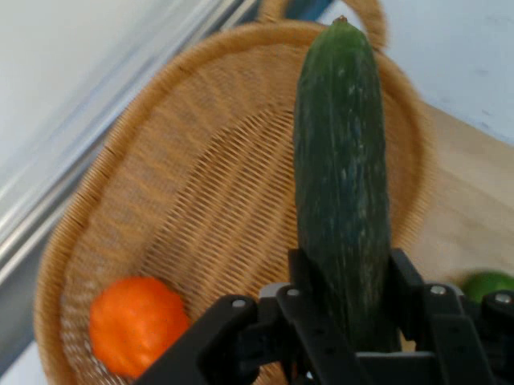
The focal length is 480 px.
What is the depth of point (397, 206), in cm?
37.9
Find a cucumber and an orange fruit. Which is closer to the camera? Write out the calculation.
Cucumber: pixel (341, 177), depth ≈ 15.6 cm
Orange fruit: pixel (135, 323), depth ≈ 36.7 cm
Depths: 15.6 < 36.7
Closer to the camera: cucumber
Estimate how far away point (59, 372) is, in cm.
37.8
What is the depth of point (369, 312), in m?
0.155
